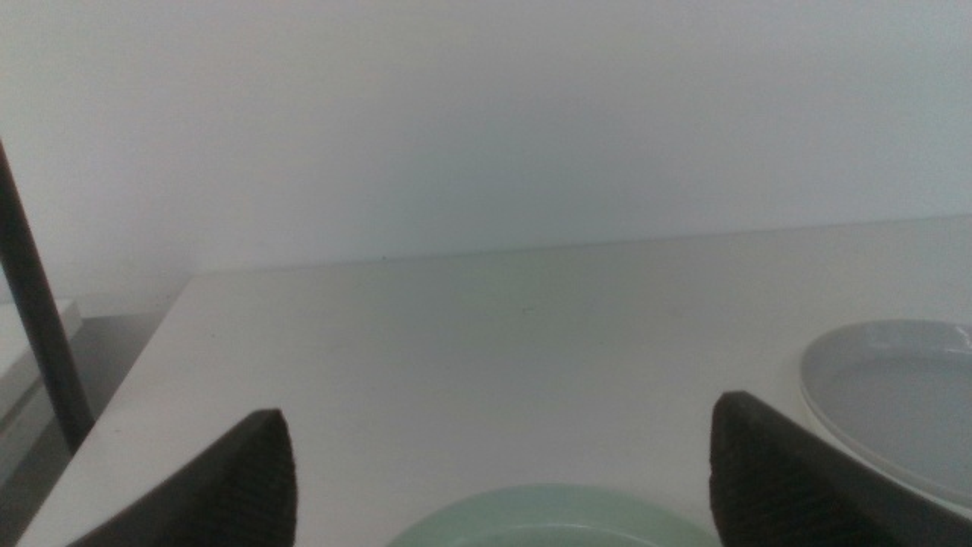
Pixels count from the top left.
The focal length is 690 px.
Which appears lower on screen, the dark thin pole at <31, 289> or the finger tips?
The finger tips are lower in the photo.

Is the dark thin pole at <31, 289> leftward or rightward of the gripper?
Left for the dark thin pole at <31, 289>.

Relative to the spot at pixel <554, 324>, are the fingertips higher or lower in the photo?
In the photo, the fingertips appear lower than the spot at pixel <554, 324>.

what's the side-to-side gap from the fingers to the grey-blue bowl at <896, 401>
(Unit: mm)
Should be 249mm right.

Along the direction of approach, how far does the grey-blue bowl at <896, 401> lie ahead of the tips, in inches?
I'd say 10.6in.

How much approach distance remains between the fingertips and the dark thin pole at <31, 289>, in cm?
25.3cm.

